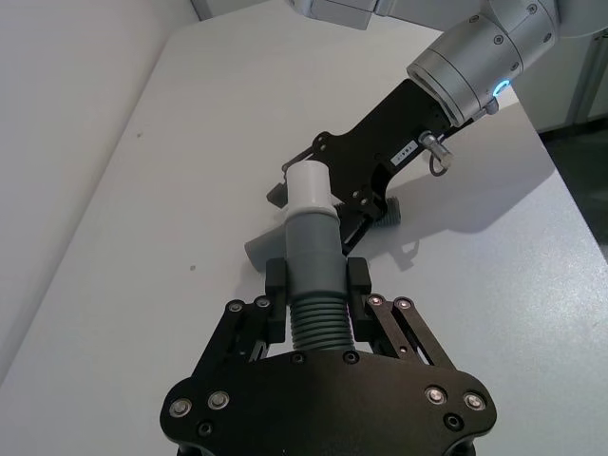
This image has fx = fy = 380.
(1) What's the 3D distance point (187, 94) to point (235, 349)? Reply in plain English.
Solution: 431mm or so.
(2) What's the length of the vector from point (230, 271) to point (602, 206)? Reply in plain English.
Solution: Best guess: 1015mm.
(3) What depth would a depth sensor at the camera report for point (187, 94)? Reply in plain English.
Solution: I'd say 481mm.
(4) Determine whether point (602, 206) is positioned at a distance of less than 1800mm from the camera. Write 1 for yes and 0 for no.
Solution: 1
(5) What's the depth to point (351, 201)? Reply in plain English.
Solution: It's 239mm away.
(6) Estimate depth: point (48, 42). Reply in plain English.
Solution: Around 393mm.
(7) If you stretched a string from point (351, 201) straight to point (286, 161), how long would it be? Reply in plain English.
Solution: Roughly 133mm in a straight line.
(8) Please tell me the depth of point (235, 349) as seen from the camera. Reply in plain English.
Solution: The depth is 130mm.
